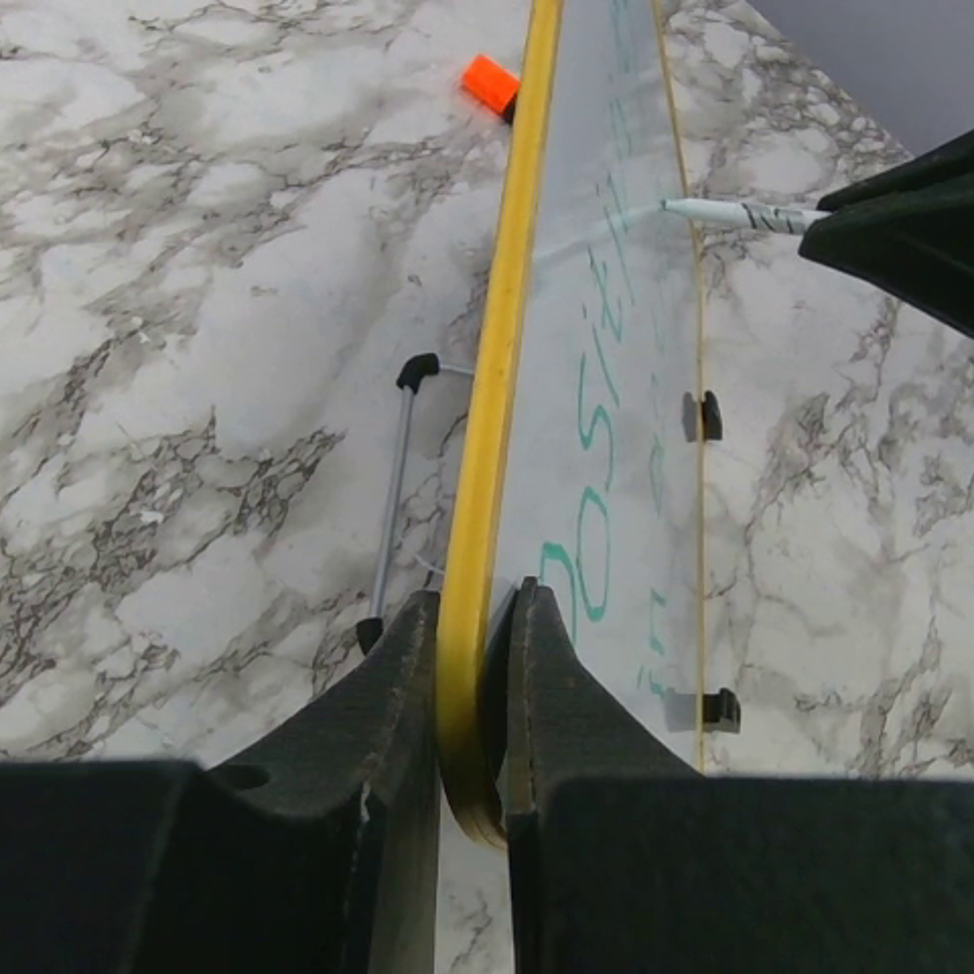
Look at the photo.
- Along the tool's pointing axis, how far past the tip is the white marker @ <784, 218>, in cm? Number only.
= 22.6
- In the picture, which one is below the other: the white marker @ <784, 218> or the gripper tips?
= the gripper tips
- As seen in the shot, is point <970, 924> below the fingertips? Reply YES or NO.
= YES
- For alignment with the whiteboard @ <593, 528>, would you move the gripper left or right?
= right
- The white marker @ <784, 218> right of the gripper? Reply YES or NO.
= YES
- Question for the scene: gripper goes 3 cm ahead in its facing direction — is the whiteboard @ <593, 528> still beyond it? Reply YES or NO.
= YES
